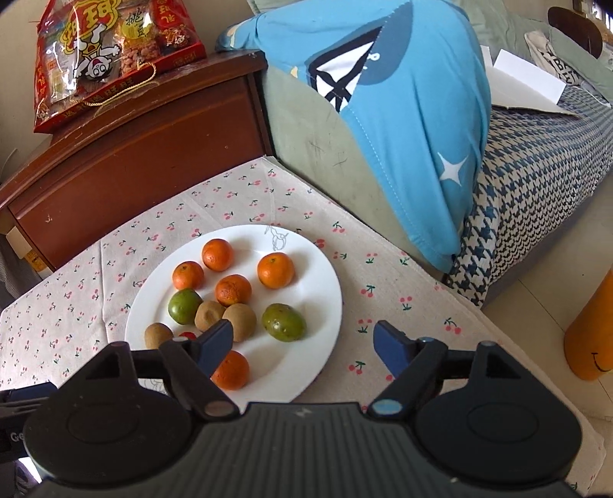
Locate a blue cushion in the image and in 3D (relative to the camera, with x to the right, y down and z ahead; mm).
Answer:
(391, 115), at (60, -96, 170)

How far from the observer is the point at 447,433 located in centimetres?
4.4

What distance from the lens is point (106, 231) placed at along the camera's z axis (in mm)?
375

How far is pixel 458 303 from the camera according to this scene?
206mm

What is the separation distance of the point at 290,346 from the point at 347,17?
24.9 cm

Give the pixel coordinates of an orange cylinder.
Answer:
(592, 330)

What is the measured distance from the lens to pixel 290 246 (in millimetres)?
271

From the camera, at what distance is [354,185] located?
26.5 cm

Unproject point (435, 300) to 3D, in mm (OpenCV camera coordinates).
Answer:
(108, 35, 214)

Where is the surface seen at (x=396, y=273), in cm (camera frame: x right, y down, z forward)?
(8.0, 1.3, 23.3)

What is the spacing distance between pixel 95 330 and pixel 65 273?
16.0 cm

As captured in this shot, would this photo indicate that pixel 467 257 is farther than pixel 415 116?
Yes

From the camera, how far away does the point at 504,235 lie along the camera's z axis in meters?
0.300

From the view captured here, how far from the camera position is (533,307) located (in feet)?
1.605

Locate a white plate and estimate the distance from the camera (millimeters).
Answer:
[326,291], 230 millimeters

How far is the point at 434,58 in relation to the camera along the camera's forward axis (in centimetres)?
12.4

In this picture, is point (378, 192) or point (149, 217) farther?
point (149, 217)

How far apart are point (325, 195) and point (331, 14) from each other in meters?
0.203

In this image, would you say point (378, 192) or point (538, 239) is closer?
point (378, 192)

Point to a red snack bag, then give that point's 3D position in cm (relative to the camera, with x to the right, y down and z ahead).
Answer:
[111, 58], at (-35.4, -37.1, 34.0)

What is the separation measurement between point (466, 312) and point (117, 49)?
64.9cm

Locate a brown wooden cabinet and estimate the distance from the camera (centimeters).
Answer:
(127,142), 31.6 centimeters
